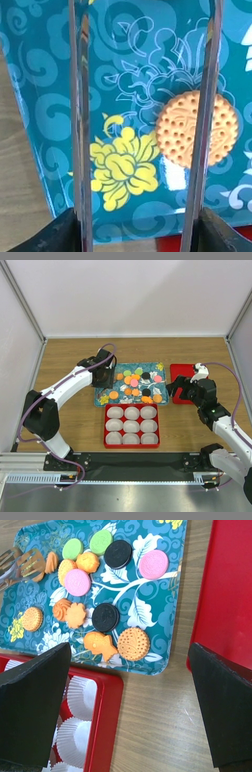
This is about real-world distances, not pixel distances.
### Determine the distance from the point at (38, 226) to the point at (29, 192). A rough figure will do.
Looks like 27 millimetres.

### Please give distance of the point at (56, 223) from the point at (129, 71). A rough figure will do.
About 121 millimetres apart.

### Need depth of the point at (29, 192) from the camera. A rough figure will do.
Approximately 254 millimetres.

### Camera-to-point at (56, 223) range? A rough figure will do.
It's roughly 122 millimetres from the lens.

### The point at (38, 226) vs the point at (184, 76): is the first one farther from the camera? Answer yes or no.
Yes

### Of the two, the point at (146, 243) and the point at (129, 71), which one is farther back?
The point at (146, 243), by depth.

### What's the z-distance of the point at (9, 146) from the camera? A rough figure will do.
Close to 245 millimetres.

